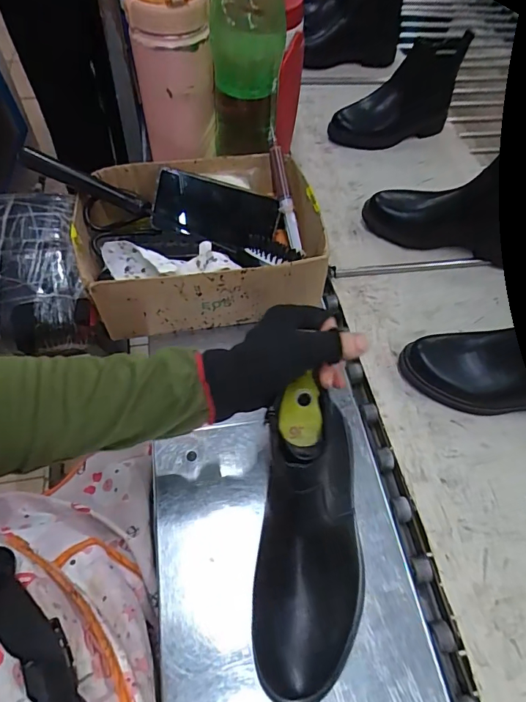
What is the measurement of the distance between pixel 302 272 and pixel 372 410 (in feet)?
0.610

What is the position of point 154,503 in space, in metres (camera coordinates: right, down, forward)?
(-0.109, 0.153, 0.441)

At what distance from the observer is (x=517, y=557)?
1.470 ft

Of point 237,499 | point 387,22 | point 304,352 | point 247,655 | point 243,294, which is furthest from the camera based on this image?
point 387,22

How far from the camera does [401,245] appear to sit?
0.688 metres

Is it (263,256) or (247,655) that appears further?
(263,256)

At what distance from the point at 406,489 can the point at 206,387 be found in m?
0.289

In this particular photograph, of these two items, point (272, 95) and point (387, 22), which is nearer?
point (272, 95)

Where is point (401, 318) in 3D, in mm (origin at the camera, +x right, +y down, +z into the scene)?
(192, -45, 610)

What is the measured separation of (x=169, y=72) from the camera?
52.1cm

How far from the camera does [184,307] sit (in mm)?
503

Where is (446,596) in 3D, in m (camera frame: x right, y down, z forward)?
(0.179, 0.239, 0.431)

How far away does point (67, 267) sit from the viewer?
64.9 centimetres

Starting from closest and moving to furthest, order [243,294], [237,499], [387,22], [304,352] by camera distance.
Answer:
[304,352], [237,499], [243,294], [387,22]

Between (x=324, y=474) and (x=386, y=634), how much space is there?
0.596 ft

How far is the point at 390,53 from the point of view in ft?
3.466

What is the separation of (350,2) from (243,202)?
71.5cm

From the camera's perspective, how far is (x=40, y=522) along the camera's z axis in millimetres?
400

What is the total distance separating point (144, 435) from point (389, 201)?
1.695 feet

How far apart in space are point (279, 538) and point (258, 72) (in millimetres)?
521

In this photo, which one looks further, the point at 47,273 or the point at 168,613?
the point at 47,273

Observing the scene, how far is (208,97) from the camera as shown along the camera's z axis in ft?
1.832

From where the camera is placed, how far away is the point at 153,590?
16.27 inches
